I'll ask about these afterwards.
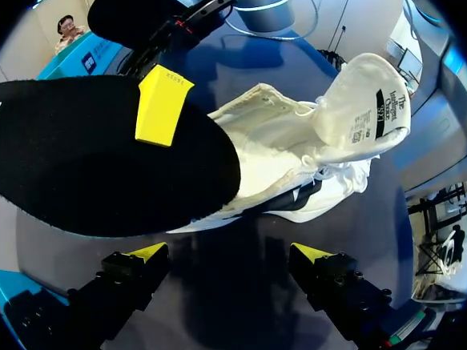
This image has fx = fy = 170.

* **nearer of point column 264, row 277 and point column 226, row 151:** point column 226, row 151
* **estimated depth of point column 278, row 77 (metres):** 0.29
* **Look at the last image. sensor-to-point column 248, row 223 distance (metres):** 0.19
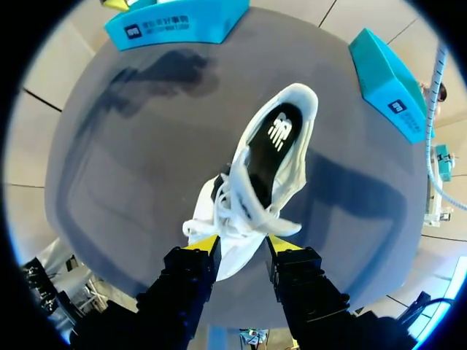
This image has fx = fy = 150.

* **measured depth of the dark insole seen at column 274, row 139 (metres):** 0.22
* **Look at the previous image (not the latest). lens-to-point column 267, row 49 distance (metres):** 0.34
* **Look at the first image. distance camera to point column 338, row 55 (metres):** 1.49
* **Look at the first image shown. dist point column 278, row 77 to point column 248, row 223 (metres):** 0.28
